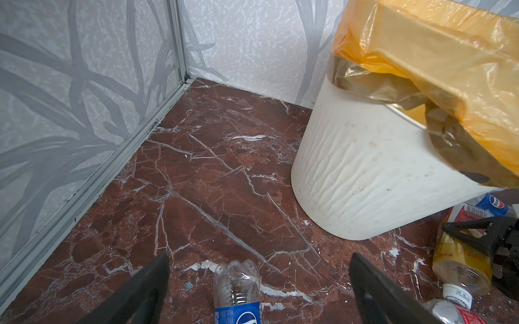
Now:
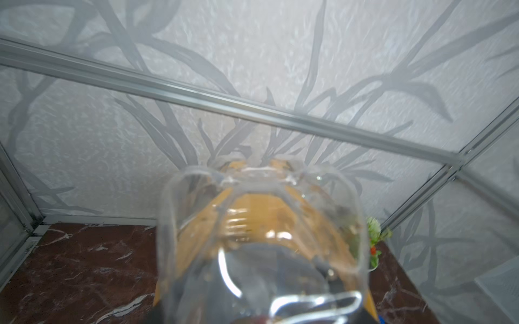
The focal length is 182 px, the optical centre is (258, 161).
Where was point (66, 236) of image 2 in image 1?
[207, 86]
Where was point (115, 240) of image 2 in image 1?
[239, 98]
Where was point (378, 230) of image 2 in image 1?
out of view
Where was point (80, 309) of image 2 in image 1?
[222, 128]
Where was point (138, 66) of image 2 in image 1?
out of view
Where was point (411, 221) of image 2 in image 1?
out of view
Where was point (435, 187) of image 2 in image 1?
out of view
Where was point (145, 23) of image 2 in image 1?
out of view
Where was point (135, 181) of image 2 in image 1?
[261, 42]
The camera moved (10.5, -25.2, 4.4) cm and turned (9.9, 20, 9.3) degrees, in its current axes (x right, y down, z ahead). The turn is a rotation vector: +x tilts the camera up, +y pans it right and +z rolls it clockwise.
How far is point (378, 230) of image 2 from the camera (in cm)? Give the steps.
In image 1: out of view, so can't triangulate
Estimated depth ≈ 53.6 cm
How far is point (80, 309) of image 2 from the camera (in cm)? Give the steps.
In image 1: (222, 128)
Lens distortion: small, but non-square pixels can throw off triangulation
Estimated depth ≈ 36.3 cm
